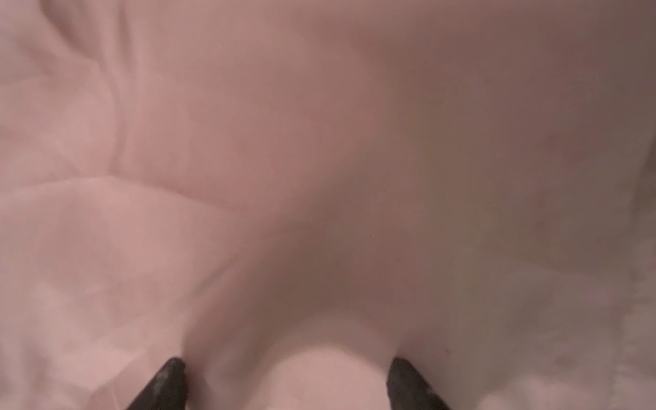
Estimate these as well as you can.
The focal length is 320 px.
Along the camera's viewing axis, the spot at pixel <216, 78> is 93 mm out.
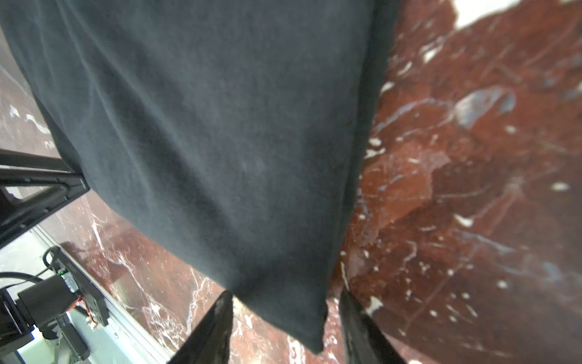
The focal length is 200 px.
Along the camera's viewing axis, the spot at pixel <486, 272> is 65 mm out.
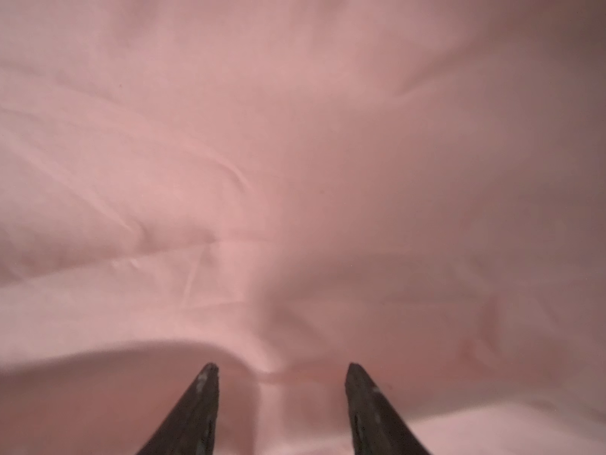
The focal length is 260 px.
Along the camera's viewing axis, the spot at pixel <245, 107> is 107 mm out.
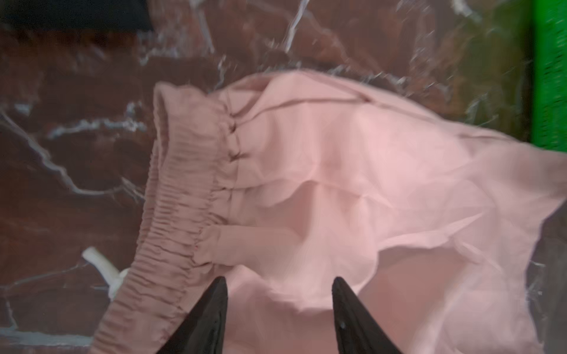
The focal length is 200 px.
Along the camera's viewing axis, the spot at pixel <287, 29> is 186 mm out.
